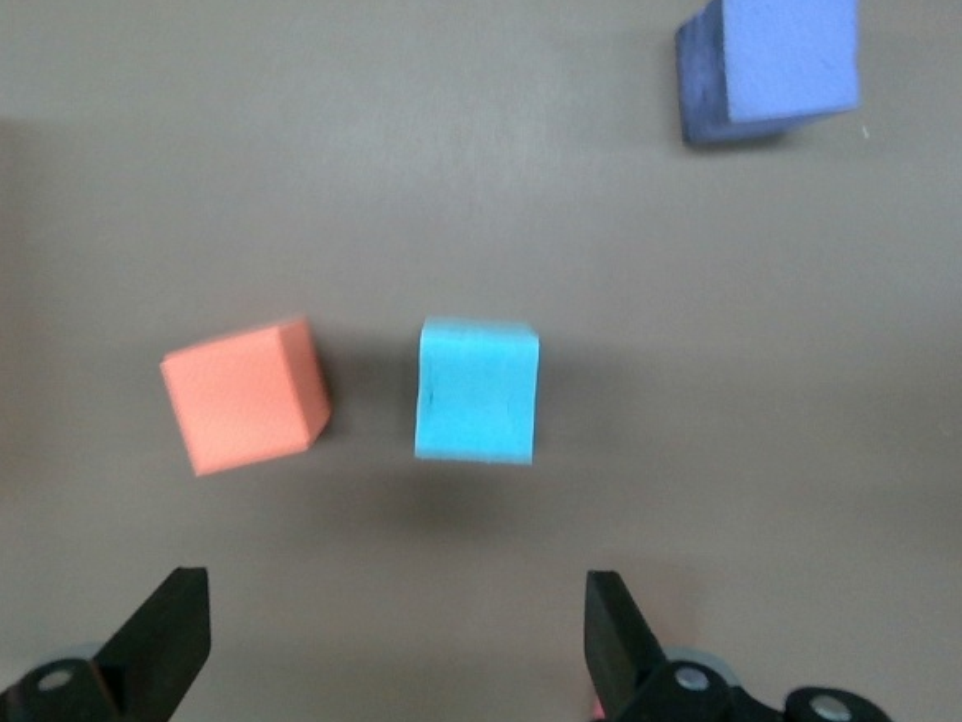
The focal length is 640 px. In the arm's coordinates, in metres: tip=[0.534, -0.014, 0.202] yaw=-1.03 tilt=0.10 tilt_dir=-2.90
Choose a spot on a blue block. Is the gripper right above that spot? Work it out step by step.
Blue block: at (476, 389)
Spot straight below the gripper: (427, 416)
Offset right in the picture ~ 0.024 m
Offset up in the picture ~ 0.013 m
Picture right, in the arm's axes = (cos(yaw), sin(yaw)) = (cos(-1.03), sin(-1.03)) = (0.515, -0.857)
Picture up, in the arm's axes = (-sin(yaw), cos(yaw)) = (0.857, 0.515)
Move = offset right * picture right + offset up * picture up = 0.024 * (0.515, -0.857) + 0.013 * (0.857, 0.515) = (0.024, -0.014) m
Target = tip + move = (0.534, -0.014) + (0.024, -0.014) = (0.558, -0.028) m
Distance to move = sqrt(0.024**2 + (-0.014)**2) = 0.028 m
Lined up (within 0.02 m)? 0.028 >= 0.02, so no
